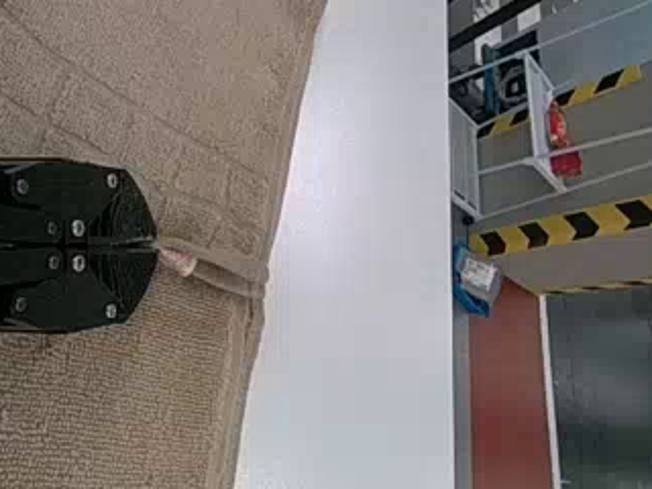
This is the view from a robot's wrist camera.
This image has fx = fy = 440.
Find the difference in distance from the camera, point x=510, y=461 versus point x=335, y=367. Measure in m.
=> Approx. 1.8 m.
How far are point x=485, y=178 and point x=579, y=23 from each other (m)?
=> Approx. 0.8 m.
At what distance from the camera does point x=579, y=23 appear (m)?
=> Approx. 2.2 m.
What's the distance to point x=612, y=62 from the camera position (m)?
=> Approx. 2.0 m.
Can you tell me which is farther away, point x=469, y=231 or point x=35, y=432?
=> Point x=469, y=231.
